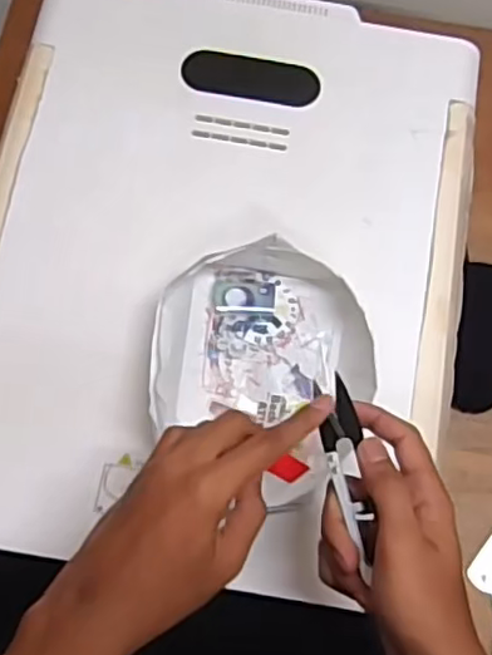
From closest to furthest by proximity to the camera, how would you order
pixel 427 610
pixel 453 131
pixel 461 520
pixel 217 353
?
pixel 427 610 < pixel 217 353 < pixel 453 131 < pixel 461 520

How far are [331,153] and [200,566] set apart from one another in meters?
0.379

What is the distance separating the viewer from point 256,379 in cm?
57.0

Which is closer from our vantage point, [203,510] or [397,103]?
[203,510]

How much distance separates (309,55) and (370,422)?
370 mm

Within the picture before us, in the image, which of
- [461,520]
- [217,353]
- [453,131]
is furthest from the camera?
[461,520]

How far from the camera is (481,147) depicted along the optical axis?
2.693 feet

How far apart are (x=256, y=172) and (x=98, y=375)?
0.708 feet

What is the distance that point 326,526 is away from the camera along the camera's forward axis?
419 mm

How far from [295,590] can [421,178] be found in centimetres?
34.8

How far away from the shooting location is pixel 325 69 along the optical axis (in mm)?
657

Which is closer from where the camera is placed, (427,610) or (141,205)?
(427,610)

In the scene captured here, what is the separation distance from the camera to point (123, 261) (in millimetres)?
600

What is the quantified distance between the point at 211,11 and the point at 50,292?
0.980ft

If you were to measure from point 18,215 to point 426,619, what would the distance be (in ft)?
1.430

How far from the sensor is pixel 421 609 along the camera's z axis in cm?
37.4

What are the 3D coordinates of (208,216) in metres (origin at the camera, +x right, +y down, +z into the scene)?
(-0.031, -0.092, 0.613)

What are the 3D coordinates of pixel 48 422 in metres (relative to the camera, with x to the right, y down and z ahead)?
(-0.151, 0.072, 0.566)

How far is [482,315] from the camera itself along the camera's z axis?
0.774m

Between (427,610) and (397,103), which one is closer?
(427,610)

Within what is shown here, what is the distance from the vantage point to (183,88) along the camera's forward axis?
647 millimetres

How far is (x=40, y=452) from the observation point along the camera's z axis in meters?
0.557

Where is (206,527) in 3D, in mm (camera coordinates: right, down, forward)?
(-21, 105, 389)
